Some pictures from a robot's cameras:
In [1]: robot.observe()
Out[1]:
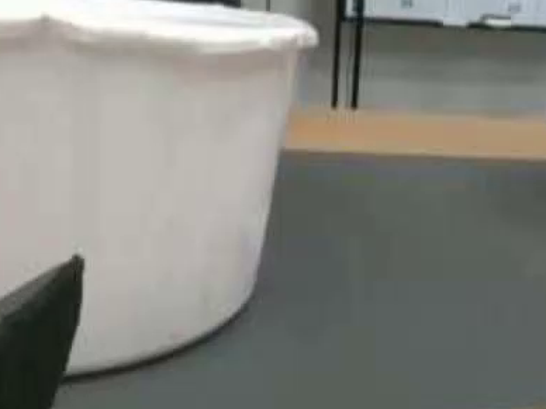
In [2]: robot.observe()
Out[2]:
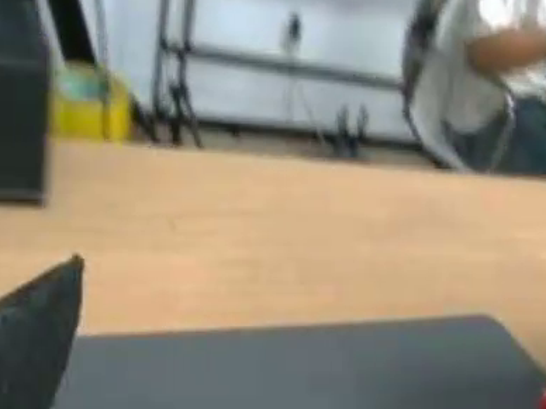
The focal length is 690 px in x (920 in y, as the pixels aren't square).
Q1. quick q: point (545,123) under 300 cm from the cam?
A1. Yep.

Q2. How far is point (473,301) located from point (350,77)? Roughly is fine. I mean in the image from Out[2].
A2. About 266 cm.

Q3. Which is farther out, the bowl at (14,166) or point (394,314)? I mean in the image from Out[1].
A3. Point (394,314).

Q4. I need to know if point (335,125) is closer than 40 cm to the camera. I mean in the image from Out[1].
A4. Nope.

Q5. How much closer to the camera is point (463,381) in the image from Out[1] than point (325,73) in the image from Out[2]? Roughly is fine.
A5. 288 cm.

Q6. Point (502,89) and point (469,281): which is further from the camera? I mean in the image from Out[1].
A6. Point (502,89).

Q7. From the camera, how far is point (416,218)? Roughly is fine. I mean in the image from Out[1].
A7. About 48 cm.

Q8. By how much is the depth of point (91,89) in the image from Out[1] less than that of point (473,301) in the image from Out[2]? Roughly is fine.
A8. 39 cm.

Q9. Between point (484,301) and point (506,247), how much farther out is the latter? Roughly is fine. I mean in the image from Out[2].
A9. About 12 cm.

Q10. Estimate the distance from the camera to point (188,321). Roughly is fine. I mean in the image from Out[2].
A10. About 49 cm.

